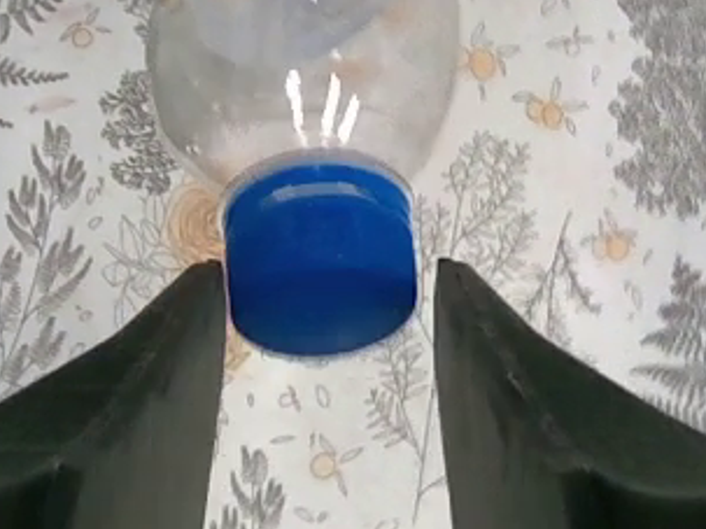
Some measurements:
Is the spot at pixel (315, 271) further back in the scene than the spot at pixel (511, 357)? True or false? True.
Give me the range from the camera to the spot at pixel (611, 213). Approx. 38.5 cm.
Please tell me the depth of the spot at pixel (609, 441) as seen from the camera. Approx. 8.0 cm.
